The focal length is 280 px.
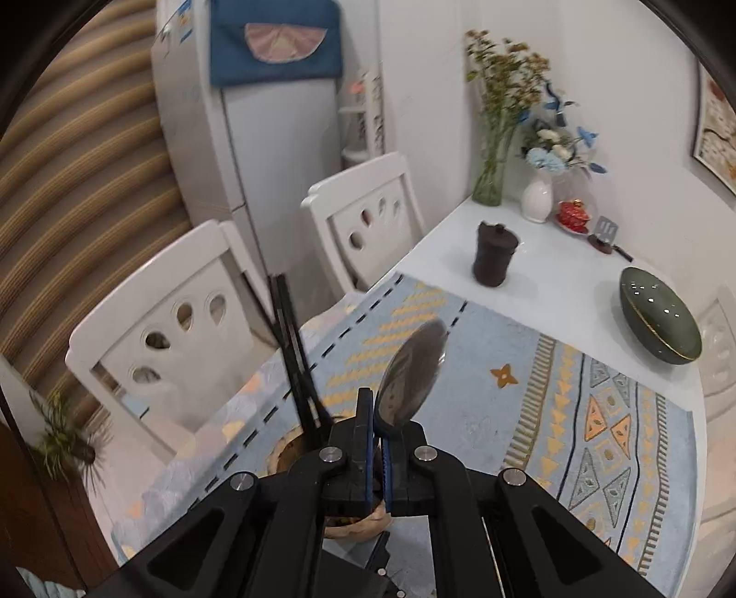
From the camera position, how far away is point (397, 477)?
0.241ft

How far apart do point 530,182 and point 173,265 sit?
904 mm

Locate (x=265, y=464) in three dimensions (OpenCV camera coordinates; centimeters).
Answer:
(-12.2, 16.2, 28.9)

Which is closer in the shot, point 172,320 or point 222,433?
point 222,433

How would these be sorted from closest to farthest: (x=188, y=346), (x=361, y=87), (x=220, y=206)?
1. (x=188, y=346)
2. (x=361, y=87)
3. (x=220, y=206)

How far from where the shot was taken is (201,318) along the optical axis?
443 mm

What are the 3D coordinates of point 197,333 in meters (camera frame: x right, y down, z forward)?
(-0.311, 0.013, 0.445)

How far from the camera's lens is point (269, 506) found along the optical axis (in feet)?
0.205

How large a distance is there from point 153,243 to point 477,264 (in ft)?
4.839

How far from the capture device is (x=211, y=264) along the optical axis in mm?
425

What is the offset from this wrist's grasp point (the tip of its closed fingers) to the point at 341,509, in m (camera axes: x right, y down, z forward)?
(-0.009, 0.014, -0.063)

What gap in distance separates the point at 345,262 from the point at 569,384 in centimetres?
47.6

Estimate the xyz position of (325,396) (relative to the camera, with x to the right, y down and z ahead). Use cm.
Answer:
(-5.7, 8.9, 35.2)

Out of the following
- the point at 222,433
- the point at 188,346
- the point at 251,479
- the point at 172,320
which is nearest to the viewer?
the point at 251,479

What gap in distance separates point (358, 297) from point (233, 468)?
1.099 feet

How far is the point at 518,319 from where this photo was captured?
1.461 feet

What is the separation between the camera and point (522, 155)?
63.4 centimetres

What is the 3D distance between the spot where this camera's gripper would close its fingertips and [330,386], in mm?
242

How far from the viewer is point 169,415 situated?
432 mm

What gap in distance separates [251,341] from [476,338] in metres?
0.425

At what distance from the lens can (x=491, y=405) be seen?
0.336 meters

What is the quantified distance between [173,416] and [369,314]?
43.2 cm

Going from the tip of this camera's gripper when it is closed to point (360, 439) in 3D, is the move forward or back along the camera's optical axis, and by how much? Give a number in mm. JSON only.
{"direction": "back", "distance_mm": 40}

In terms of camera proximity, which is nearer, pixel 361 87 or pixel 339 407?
pixel 339 407

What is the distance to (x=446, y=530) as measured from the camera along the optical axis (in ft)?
0.163

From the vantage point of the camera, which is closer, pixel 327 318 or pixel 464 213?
pixel 327 318

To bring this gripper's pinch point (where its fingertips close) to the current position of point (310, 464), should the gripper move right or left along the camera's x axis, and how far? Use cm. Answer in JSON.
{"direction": "left", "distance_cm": 1.8}
